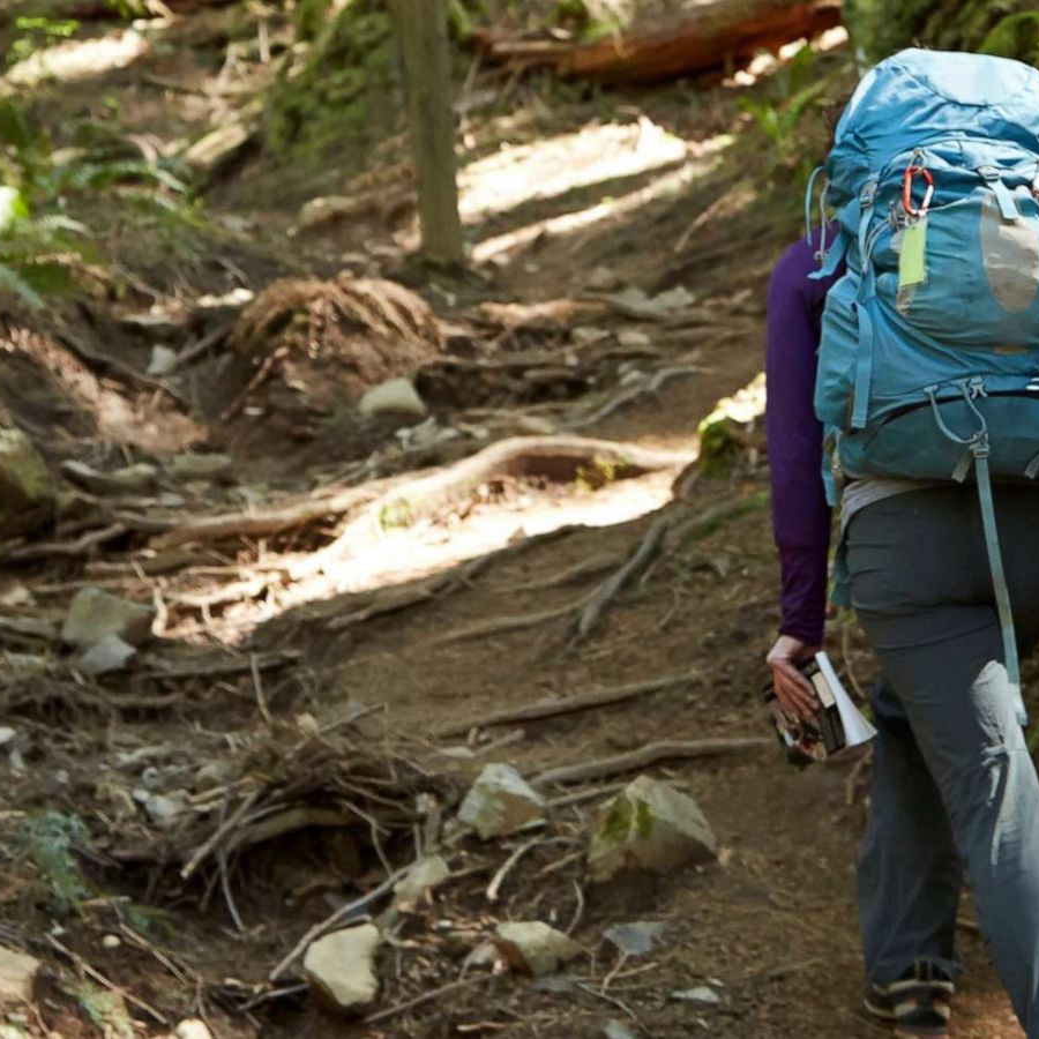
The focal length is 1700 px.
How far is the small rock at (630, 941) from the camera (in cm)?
461.7
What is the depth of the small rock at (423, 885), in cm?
497.7
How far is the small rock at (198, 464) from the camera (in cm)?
957.8
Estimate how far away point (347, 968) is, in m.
4.535
